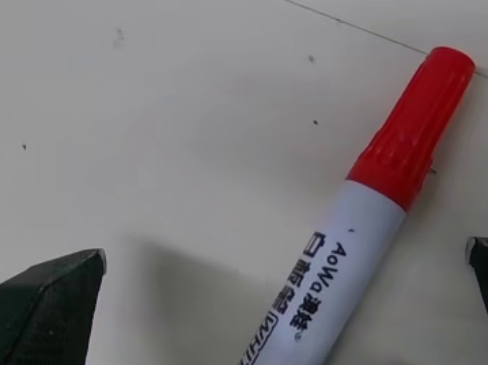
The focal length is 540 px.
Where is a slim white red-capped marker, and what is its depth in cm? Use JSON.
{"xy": [332, 303], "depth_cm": 10.0}
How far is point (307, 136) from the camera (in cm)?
12.0
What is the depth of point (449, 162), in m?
0.113
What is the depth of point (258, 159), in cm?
12.1
